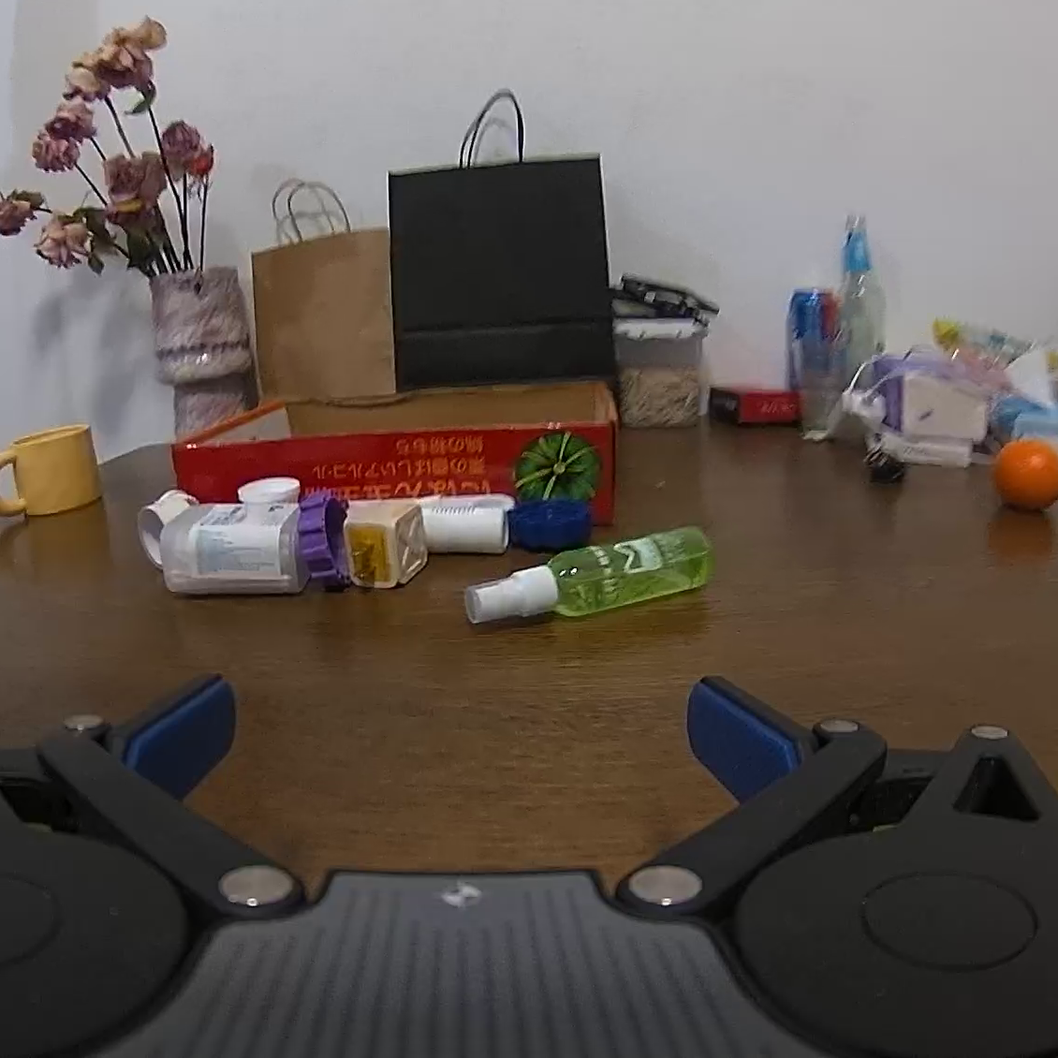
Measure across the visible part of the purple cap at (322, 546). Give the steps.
Real span: about 5.3 cm
Opposite edges: (321, 492), (324, 586)
Span in the image = sqrt((324 - 321)^2 + (586 - 492)^2) = 94 px
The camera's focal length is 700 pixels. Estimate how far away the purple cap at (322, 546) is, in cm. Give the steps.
Distance = focal length * real span / span in the image = 700 * 5.3 / 94 = 39.5 cm
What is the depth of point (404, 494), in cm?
48.4
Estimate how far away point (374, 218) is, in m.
0.868
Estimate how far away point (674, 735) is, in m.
0.240
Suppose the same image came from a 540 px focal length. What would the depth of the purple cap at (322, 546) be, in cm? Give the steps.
Distance = focal length * real span / span in the image = 540 * 5.3 / 94 = 30.4 cm
